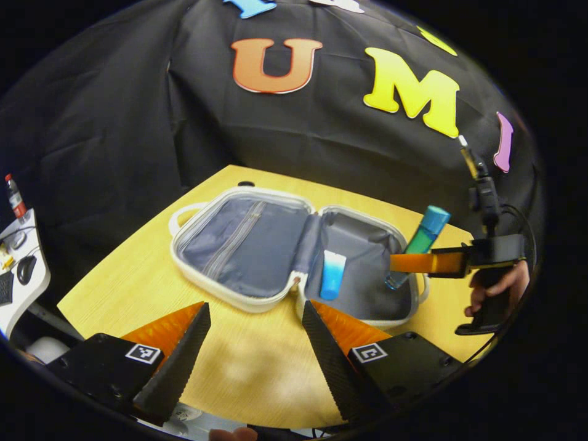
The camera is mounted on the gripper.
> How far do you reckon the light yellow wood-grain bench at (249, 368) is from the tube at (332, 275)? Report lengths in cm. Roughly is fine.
22
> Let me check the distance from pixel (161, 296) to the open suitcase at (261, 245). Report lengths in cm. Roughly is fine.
20
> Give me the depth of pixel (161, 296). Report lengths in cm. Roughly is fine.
23
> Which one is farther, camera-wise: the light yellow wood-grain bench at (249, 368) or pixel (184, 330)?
light yellow wood-grain bench at (249, 368)
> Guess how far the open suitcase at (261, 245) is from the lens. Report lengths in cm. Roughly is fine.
32
